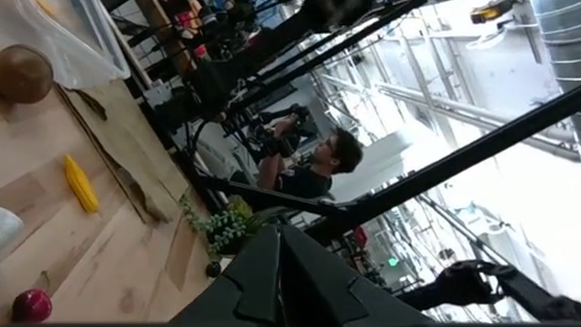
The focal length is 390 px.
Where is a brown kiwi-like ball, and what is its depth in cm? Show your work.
Pixel: (23, 72)
Edges: (22, 45), (22, 102)
Size in the image = 102 − 45 = 57 px
True size ≈ 5.5 cm
Depth = focal length × true size / size in the image = 390 × 5.5 / 57 = 37.6 cm
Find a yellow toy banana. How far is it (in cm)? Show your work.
Pixel: (79, 182)
Edges: (65, 159), (96, 210)
Size in the image = √((96 − 65)² + (210 − 159)²) = 60 px
True size ≈ 6.1 cm
Depth = focal length × true size / size in the image = 390 × 6.1 / 60 = 39.6 cm
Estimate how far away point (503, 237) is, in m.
4.09
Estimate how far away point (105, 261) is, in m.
0.38
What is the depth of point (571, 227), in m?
3.12
